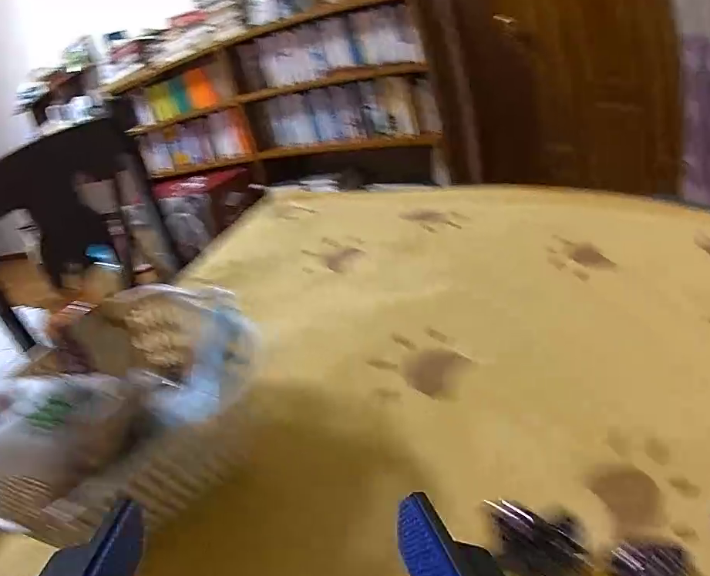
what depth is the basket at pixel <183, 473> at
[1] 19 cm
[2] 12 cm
1
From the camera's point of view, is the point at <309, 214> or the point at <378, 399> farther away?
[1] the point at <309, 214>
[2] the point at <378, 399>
1
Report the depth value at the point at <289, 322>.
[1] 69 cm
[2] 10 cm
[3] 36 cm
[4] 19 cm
3
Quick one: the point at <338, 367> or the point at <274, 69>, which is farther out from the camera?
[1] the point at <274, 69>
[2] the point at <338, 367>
1
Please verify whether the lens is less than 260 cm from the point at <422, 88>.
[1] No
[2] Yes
2
